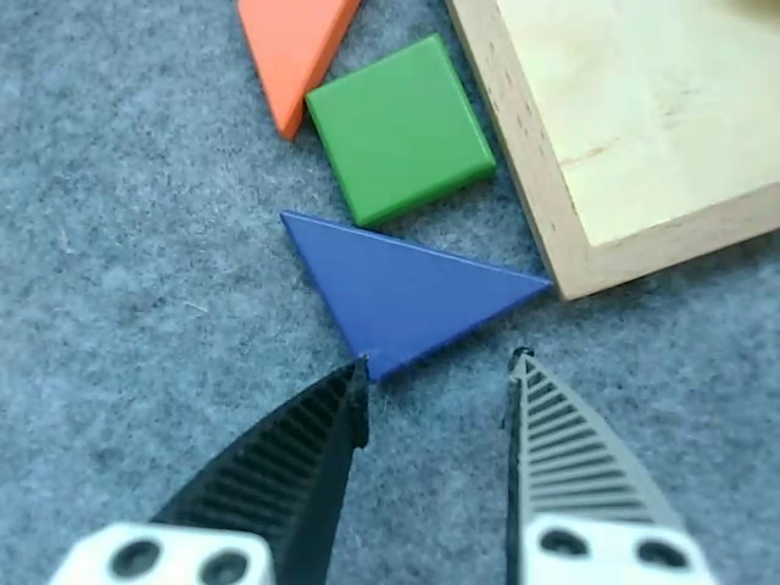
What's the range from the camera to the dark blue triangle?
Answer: 123 mm, roughly.
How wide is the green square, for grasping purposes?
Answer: Maybe 35 mm.
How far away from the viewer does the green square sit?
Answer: 126 mm.
